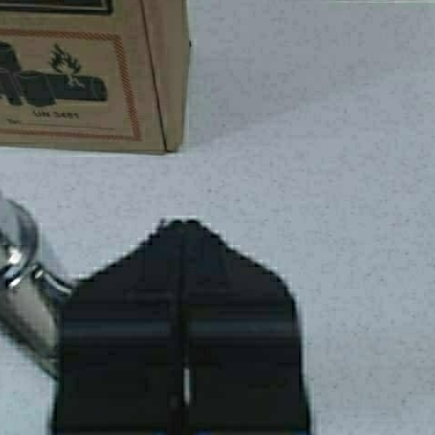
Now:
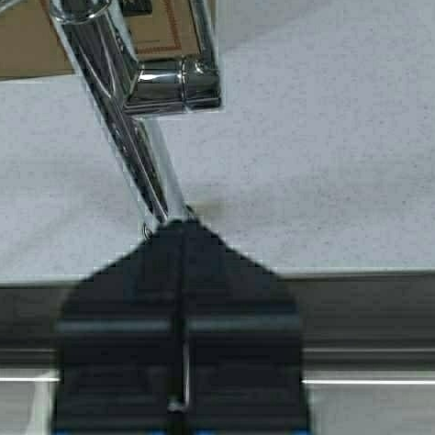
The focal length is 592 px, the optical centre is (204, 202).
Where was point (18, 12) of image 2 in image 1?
out of view
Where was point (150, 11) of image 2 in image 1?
[105, 99]
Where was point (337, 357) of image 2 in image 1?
out of view
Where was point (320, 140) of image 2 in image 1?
[302, 294]
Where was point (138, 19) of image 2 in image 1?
[89, 104]
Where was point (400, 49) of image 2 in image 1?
[407, 175]
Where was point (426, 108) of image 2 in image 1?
[432, 265]
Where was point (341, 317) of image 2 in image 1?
out of view
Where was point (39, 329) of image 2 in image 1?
out of view
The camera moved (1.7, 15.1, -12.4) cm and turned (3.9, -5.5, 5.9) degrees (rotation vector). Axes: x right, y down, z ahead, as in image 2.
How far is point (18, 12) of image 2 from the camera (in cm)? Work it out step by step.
Match in image 1: out of view, so can't triangulate
Estimated depth ~ 59.7 cm
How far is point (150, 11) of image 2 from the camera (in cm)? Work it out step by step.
Match in image 1: (105, 99)
Lens distortion: small
Corrected for the turn = (105, 99) rotated by (-3.9, 5.5, -5.9) degrees = (155, 149)
Disparity in y = 149 - 11 = 138 px
Pixels from centre = 149 - 202 = -53 px
Depth = (focal length * move down - pixels from centre * move ahead) / disparity = (592 * 15.1 - (-53) * (-12.4)) / 138 = (8939.2 - 657.2) / 138 = 8282 / 138 = 60.0 cm
